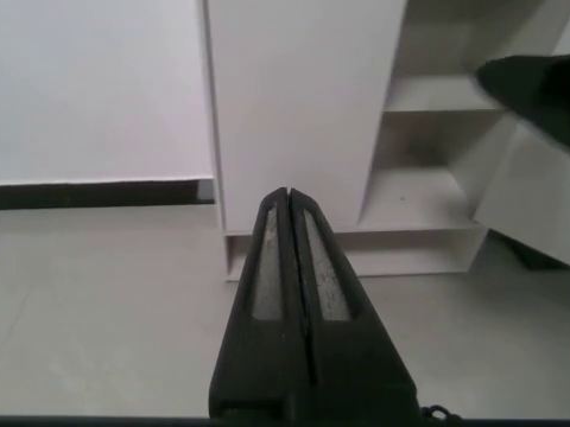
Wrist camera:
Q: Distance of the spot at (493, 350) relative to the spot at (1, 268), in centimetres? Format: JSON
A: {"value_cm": 91.5}
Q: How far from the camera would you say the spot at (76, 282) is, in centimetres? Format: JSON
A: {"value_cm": 70.2}
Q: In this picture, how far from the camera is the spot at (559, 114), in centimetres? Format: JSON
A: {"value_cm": 30.8}
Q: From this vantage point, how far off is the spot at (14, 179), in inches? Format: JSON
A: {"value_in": 31.3}
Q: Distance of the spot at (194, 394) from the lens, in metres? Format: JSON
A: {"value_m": 0.570}
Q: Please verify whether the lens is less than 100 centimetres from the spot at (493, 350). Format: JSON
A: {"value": true}
